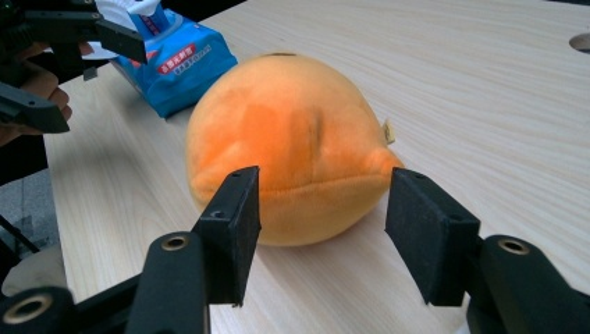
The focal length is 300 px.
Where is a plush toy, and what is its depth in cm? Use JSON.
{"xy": [292, 146], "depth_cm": 14.4}
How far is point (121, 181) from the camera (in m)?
0.299
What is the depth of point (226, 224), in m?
0.069
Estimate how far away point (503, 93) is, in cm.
27.9
